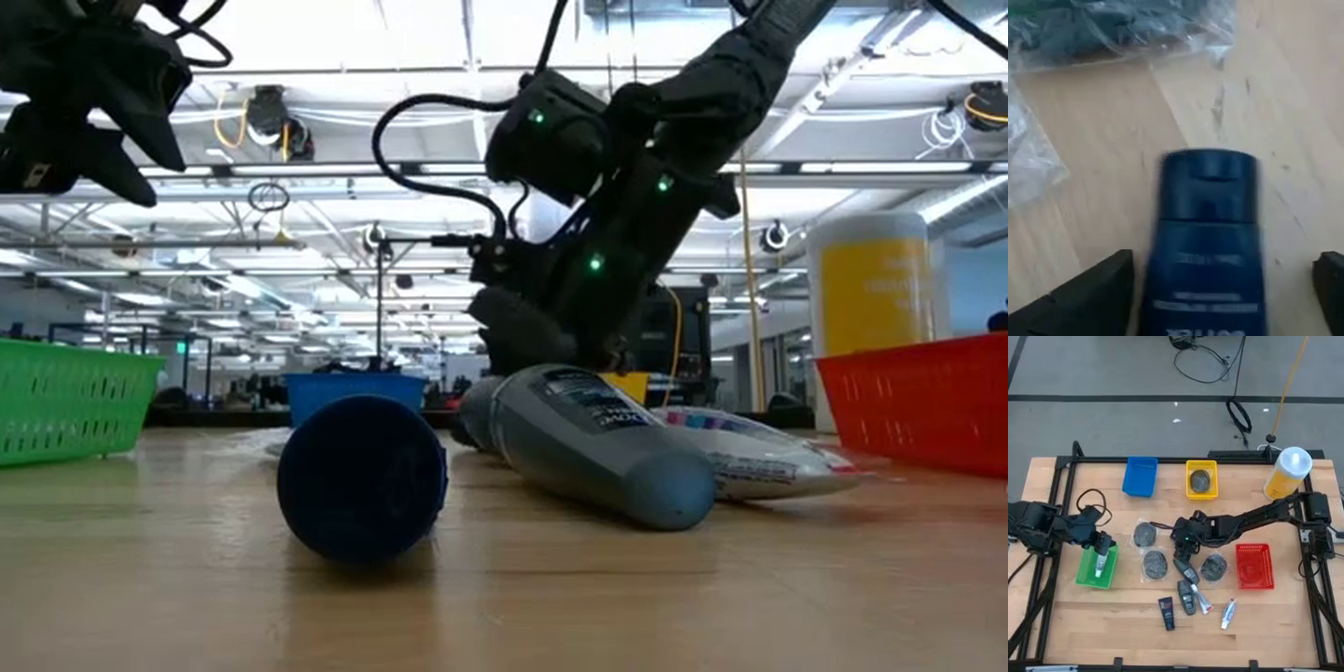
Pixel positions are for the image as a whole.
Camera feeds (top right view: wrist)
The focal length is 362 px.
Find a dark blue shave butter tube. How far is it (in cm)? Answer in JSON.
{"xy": [1206, 277], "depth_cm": 8.4}
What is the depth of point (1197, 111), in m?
0.121
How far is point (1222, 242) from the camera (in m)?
0.086
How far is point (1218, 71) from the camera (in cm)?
12.5
